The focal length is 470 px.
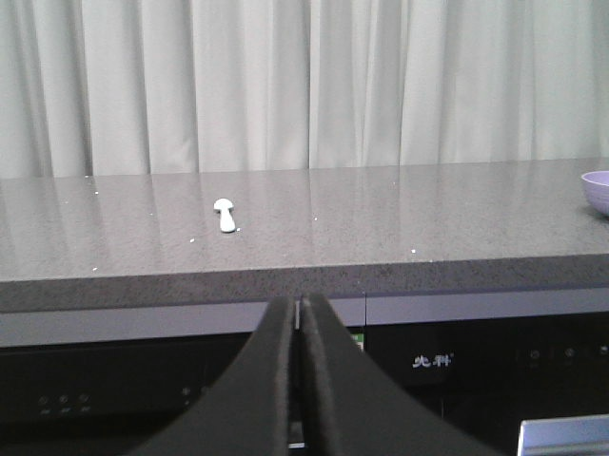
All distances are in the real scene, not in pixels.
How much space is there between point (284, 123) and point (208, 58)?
0.755 ft

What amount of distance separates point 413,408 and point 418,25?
45.47 inches

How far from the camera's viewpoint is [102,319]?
0.56 m

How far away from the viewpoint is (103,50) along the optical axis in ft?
3.56

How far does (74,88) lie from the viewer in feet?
3.70

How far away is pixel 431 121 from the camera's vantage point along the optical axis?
1.15 meters

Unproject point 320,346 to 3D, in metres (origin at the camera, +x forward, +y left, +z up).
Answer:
(0.091, -0.005, -0.027)

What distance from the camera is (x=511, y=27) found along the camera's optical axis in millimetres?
1116

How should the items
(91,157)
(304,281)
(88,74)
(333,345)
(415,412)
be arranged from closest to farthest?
(415,412) < (333,345) < (304,281) < (88,74) < (91,157)

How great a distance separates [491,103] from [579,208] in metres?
0.49

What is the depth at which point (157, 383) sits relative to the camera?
59.1cm

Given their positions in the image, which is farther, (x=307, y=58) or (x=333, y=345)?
(x=307, y=58)

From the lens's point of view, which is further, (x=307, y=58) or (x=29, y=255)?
(x=307, y=58)

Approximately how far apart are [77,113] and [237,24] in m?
0.44

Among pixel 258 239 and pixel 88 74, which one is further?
pixel 88 74

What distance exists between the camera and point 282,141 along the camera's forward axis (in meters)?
1.16

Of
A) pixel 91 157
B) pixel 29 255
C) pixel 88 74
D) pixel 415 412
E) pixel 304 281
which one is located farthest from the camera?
pixel 91 157

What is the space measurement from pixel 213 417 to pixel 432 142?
117.0 cm

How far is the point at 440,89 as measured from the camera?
3.718 feet

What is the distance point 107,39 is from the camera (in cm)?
108.1

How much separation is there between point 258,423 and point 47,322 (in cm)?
58.1

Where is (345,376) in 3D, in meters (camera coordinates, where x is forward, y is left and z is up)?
(0.080, -0.009, -0.029)

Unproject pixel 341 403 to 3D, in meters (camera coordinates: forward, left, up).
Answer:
(0.072, -0.007, -0.030)
